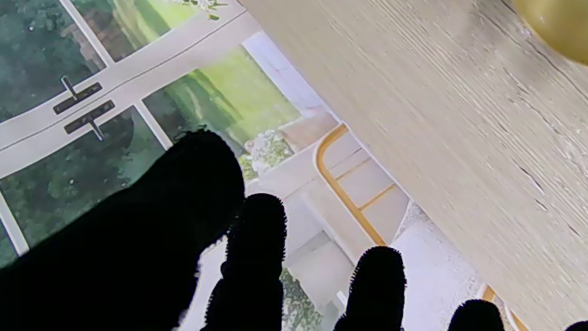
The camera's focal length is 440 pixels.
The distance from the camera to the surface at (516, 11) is 22 cm.
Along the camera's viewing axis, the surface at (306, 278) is 58 cm out.
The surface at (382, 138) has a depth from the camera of 43 cm.
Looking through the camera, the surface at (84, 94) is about 68 cm away.
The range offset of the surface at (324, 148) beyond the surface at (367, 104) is 20 cm.
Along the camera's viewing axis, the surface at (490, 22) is 25 cm out.
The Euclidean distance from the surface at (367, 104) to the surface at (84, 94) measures 48 cm.
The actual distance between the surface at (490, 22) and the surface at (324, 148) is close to 38 cm.
